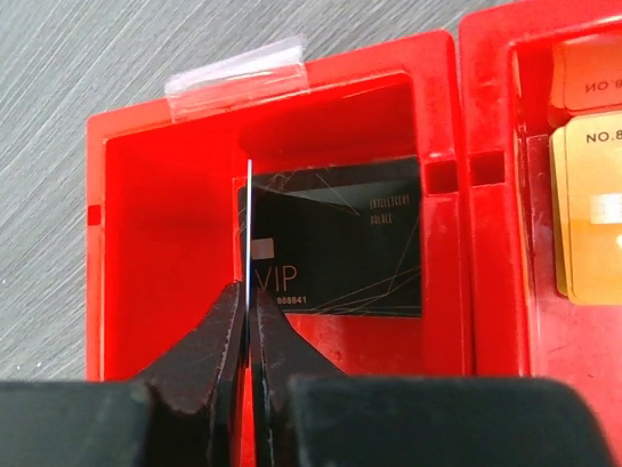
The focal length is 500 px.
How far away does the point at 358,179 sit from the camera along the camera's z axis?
0.628 feet

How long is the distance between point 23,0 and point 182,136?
9.87 inches

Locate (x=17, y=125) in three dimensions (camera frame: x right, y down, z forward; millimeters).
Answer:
(-194, -72, 308)

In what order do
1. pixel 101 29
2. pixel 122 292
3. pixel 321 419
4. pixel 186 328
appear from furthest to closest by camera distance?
pixel 101 29 > pixel 186 328 > pixel 122 292 > pixel 321 419

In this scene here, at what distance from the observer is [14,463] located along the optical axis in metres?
0.03

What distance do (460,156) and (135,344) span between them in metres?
0.12

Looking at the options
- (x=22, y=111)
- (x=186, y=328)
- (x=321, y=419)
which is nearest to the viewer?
(x=321, y=419)

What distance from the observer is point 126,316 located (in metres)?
0.16

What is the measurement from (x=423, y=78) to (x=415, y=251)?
0.08m

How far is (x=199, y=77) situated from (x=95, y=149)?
1.90 inches

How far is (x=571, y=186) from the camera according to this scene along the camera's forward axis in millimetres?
155

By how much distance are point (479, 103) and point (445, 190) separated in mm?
20

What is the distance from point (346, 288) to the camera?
0.631 ft

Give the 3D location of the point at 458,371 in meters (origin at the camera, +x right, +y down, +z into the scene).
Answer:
(0.031, 0.029, 0.108)

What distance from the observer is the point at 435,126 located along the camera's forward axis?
0.12 m

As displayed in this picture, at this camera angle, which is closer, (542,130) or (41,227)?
(542,130)

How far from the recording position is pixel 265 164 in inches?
7.73

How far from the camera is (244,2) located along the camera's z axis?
0.774 feet

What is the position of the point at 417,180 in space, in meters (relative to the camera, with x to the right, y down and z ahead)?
(0.037, -0.019, 0.183)

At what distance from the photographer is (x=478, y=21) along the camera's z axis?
111 millimetres

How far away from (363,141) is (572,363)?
100 mm

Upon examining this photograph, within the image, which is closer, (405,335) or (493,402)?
(493,402)

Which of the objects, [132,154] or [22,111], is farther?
[22,111]
